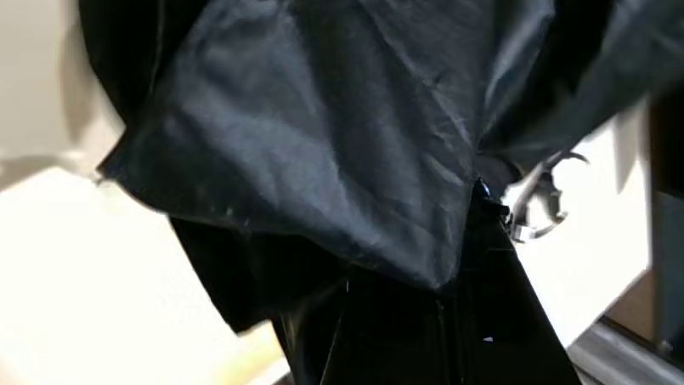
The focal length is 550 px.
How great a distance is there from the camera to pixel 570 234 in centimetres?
44.8

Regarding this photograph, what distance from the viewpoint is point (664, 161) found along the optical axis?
55.2cm

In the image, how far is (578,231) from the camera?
45.3 centimetres

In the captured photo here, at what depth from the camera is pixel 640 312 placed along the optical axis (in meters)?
0.738

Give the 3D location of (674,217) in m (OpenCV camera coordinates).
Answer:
(0.398, 0.031, 0.628)

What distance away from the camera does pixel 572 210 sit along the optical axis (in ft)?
1.438

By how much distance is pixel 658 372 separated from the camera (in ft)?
2.311

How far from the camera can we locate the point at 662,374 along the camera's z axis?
700 mm

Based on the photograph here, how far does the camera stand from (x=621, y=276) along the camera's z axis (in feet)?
1.733

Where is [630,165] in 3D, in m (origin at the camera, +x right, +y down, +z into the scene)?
(0.261, -0.025, 0.477)

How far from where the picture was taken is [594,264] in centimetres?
48.7

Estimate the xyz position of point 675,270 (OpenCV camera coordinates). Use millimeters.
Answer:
(431, 101, 676)
